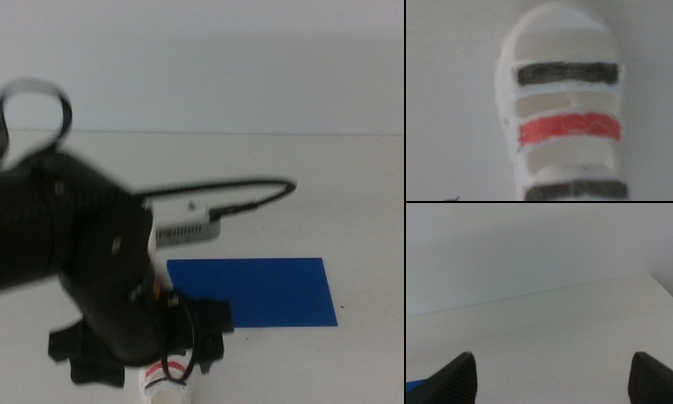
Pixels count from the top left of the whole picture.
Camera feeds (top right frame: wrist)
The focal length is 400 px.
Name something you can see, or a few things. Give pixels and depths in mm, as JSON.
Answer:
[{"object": "shoe", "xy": [568, 140], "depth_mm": 147}]

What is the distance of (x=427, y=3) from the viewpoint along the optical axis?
18.2 centimetres

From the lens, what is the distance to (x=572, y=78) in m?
0.151

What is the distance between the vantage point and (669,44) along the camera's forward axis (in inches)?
7.50

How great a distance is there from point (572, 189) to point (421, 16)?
10.0cm

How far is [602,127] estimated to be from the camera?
148 mm

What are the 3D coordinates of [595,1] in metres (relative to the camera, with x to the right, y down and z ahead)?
(0.026, -0.045, 0.185)

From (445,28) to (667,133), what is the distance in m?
0.118

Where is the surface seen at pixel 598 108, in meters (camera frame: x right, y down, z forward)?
(0.022, 0.003, 0.150)

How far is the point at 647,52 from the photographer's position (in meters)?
0.191

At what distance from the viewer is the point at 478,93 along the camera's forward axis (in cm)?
19.0

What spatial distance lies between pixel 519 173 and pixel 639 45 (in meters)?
0.085

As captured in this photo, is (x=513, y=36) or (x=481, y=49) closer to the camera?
(x=513, y=36)

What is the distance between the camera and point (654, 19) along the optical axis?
188mm

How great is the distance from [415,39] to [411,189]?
2.75 inches

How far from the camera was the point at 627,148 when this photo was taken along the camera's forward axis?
0.201m

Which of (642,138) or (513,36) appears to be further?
(642,138)
